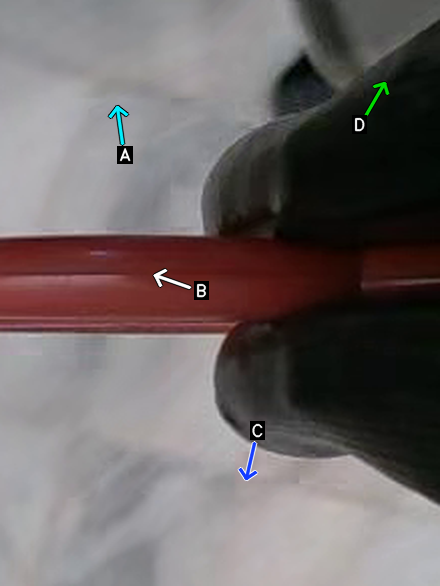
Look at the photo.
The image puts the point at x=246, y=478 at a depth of 0.680 m.
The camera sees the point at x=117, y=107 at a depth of 0.637 m.
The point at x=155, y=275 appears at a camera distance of 0.077 m.
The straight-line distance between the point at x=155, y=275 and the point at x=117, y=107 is 0.581 m.
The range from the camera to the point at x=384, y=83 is 0.066 m.
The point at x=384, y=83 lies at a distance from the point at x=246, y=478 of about 0.638 m.
